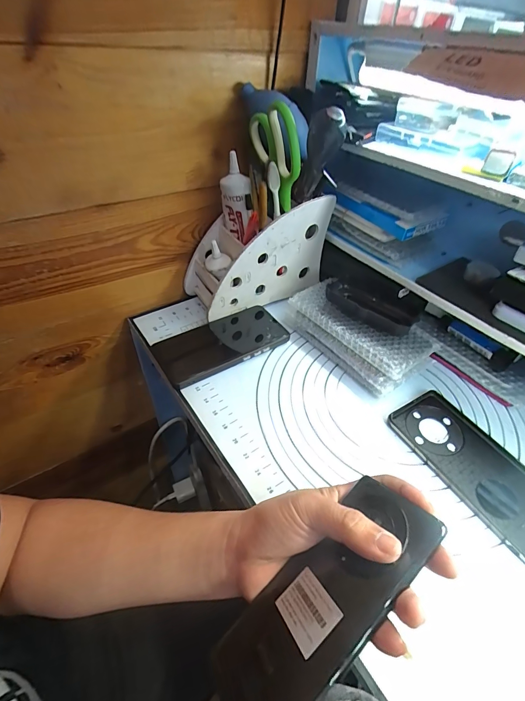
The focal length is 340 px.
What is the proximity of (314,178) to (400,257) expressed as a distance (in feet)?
0.46

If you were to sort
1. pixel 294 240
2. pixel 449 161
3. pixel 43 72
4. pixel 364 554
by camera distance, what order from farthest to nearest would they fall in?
pixel 294 240 → pixel 449 161 → pixel 43 72 → pixel 364 554

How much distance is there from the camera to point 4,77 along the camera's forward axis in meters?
0.27

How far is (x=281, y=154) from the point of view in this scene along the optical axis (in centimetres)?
35.8

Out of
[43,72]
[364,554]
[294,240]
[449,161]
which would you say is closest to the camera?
[364,554]

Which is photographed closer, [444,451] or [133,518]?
[133,518]

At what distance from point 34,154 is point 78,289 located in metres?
0.14

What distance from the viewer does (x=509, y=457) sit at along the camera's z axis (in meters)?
0.34

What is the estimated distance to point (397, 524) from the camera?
0.21 m

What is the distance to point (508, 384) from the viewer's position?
0.38 meters

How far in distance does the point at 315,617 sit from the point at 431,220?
0.40 metres

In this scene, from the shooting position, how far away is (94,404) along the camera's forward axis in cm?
52.3

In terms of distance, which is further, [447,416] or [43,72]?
[447,416]

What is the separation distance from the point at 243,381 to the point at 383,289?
208 millimetres

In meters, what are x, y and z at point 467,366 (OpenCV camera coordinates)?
(0.239, 0.019, 0.399)

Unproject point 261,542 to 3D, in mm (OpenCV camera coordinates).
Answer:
(0, 130, 232)

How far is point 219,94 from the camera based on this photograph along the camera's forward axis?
366mm

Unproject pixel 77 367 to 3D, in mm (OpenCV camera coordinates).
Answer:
(-254, 23, 468)

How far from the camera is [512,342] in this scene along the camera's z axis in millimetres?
331

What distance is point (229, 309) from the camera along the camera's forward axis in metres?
0.46

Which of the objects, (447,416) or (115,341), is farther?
(115,341)

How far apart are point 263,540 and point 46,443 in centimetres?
42.9

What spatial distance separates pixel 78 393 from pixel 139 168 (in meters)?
0.32
